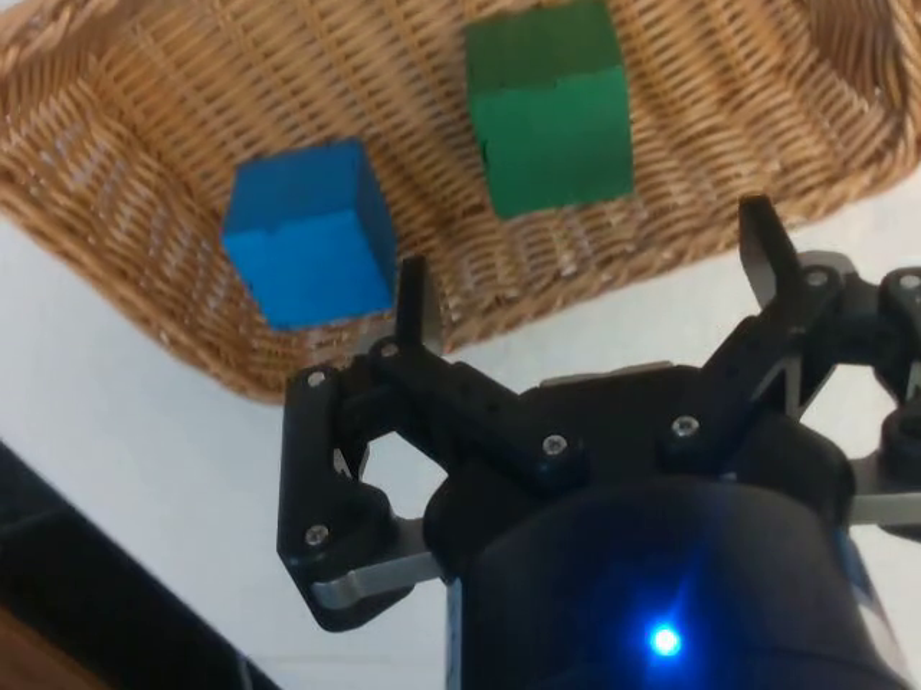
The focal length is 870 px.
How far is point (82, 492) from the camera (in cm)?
52.6
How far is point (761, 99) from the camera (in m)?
0.32
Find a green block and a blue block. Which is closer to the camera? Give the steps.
Green block: pixel (549, 107), depth ≈ 27.0 cm
Blue block: pixel (314, 233), depth ≈ 30.6 cm
Comparison: 27.0 < 30.6
Closer: green block
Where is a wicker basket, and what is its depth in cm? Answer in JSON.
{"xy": [130, 130], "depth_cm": 33.7}
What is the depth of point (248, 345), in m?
0.38
